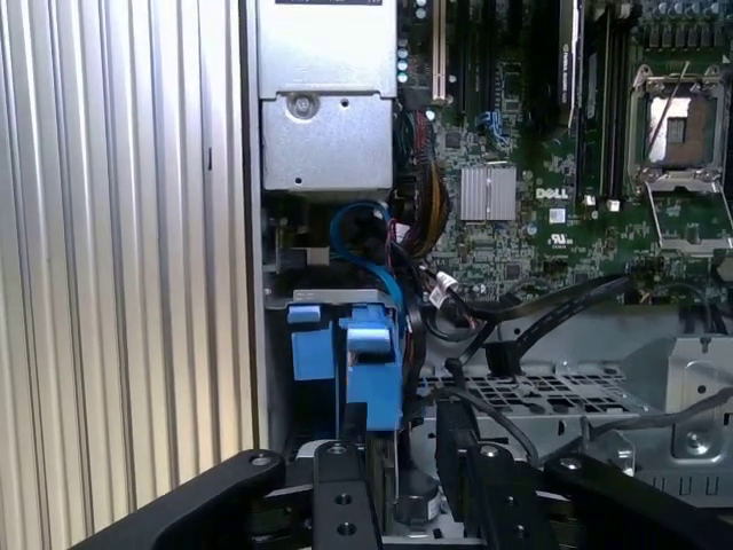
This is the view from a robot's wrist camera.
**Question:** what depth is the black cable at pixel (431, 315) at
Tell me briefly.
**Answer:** Somewhere near 37.8 centimeters.

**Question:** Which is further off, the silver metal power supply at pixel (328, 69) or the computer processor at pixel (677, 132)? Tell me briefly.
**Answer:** The computer processor is further away.

